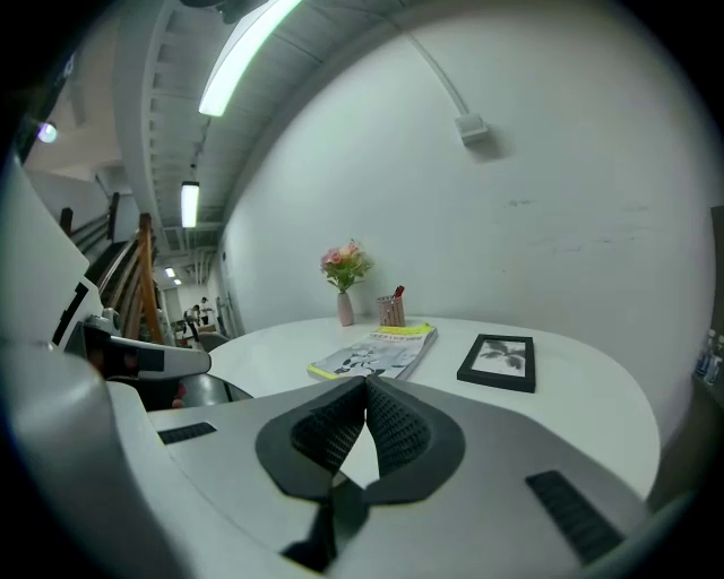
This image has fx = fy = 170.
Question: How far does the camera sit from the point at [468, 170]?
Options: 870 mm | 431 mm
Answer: 431 mm

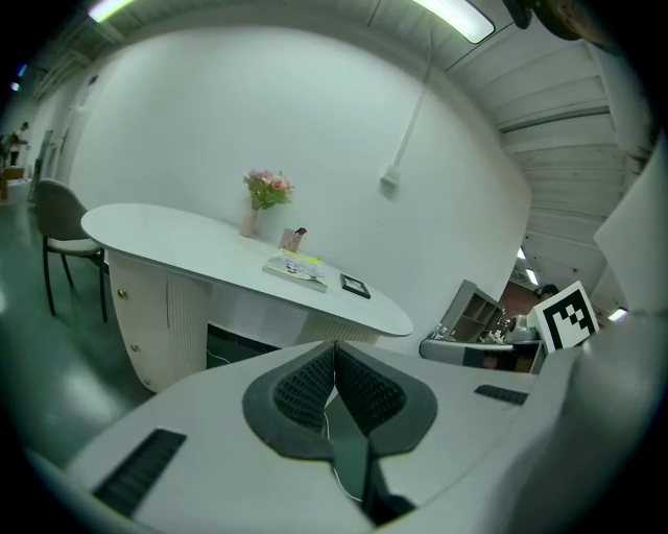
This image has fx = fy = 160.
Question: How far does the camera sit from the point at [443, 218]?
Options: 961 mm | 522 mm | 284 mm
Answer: 961 mm

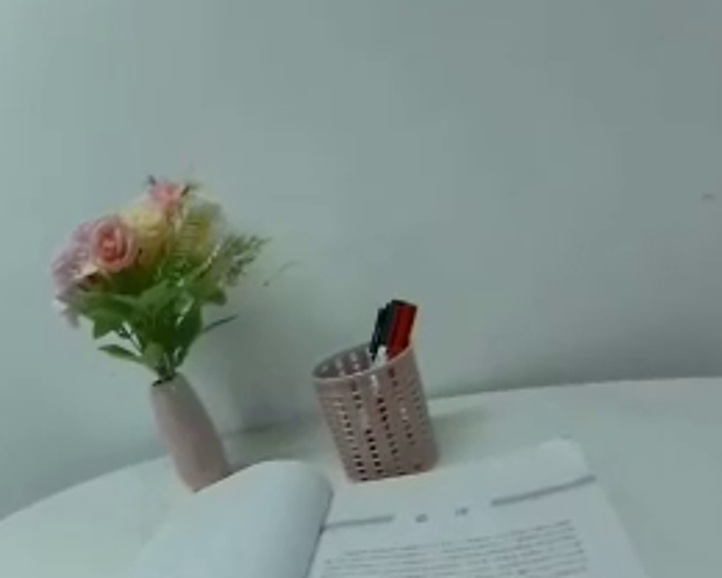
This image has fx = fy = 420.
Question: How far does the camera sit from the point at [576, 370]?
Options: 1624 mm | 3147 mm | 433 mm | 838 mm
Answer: 433 mm

